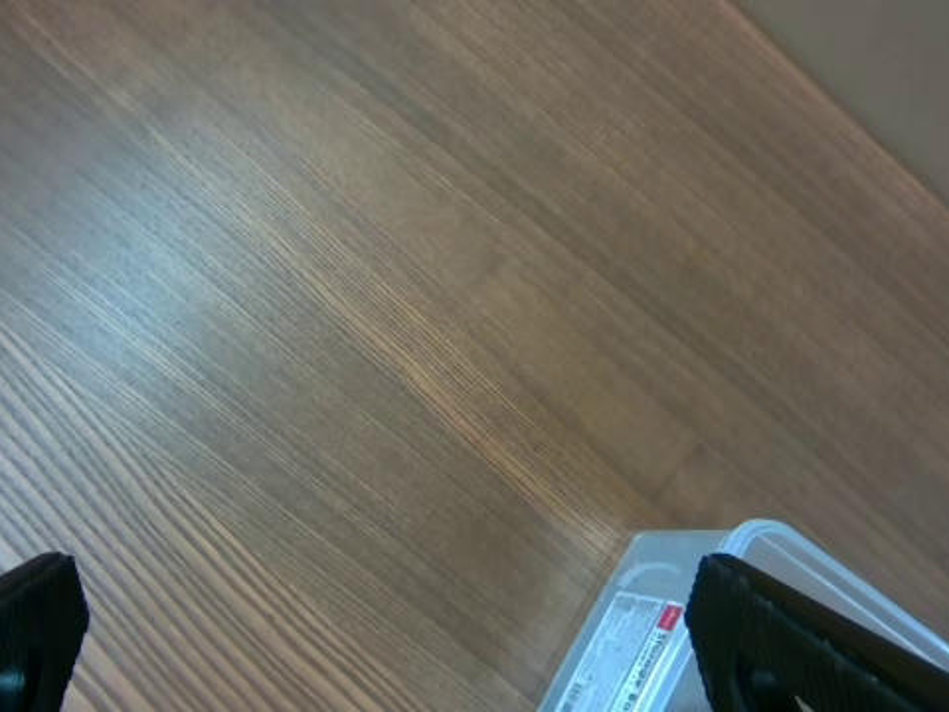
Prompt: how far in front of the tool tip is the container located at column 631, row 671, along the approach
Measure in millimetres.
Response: about 122 mm

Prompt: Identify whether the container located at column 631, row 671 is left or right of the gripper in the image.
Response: right

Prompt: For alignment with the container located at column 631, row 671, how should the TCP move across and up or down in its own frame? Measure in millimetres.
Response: 106 mm right, 176 mm down

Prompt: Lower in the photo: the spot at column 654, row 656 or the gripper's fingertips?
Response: the spot at column 654, row 656

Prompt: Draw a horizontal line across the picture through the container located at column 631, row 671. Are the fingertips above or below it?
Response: above

